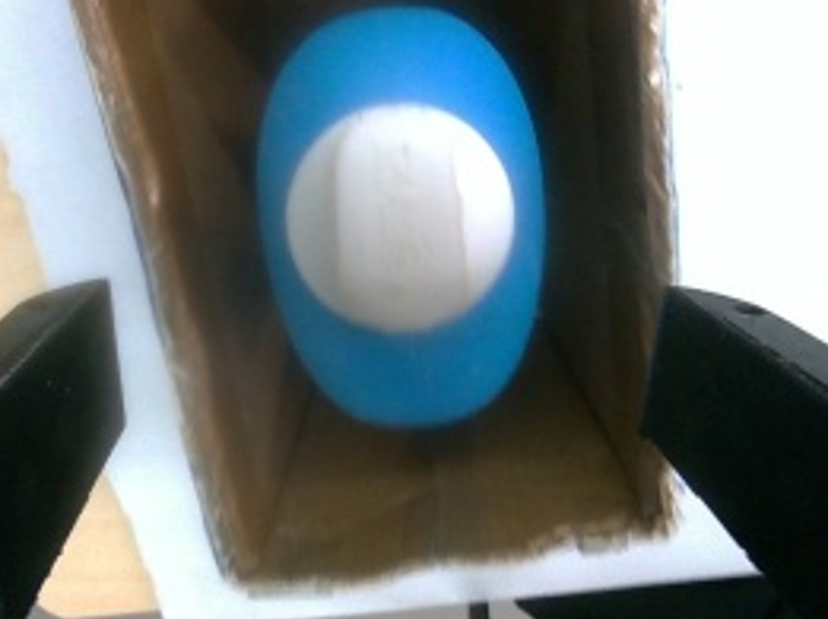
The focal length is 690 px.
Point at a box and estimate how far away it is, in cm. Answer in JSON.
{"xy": [344, 499], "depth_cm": 17.8}
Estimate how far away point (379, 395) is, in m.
0.135
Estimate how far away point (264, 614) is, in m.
0.352
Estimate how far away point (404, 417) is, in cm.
13.9
